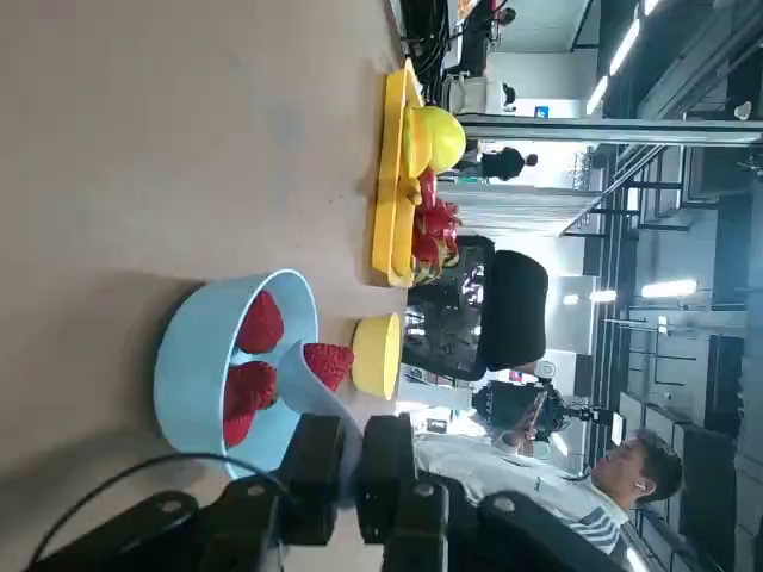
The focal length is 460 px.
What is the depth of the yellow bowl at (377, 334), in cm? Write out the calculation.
True span ~ 10.0 cm
Edges: (374, 394), (377, 317)
Span in pixels = sqrt((377 - 374)**2 + (394 - 317)**2) = 77 px
Distance from the camera = focal length * true span / span in pixels = 460 * 10.0 / 77 = 59.7 cm
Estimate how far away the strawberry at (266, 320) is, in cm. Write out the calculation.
True span ~ 3.3 cm
Edges: (250, 352), (275, 303)
Span in pixels = sqrt((275 - 250)**2 + (352 - 303)**2) = 55 px
Distance from the camera = focal length * true span / span in pixels = 460 * 3.3 / 55 = 27.6 cm
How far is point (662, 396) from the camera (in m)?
6.275
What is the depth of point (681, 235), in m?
5.979
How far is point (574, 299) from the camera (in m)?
6.786
